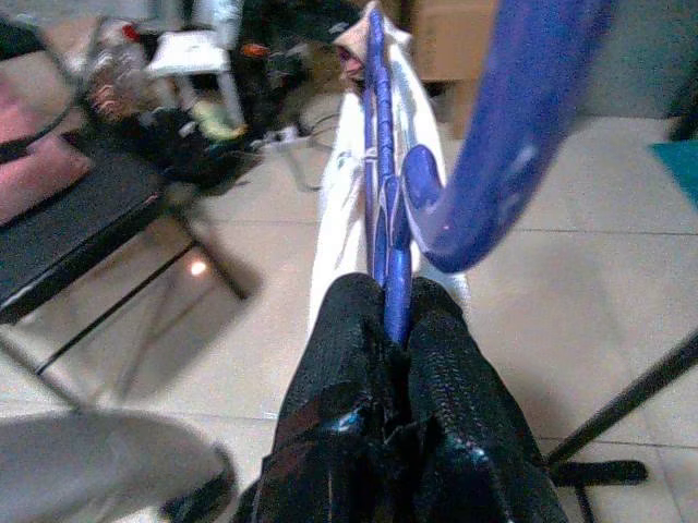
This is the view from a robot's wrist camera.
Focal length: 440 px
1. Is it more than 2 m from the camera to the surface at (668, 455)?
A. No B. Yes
A.
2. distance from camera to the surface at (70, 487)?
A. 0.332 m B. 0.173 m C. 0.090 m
A.
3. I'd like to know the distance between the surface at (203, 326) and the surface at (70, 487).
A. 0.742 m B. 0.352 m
A.
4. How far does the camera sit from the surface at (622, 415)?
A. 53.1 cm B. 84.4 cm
A.
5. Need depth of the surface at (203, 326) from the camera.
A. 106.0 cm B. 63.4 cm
A.
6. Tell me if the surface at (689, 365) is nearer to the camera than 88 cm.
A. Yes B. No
A.
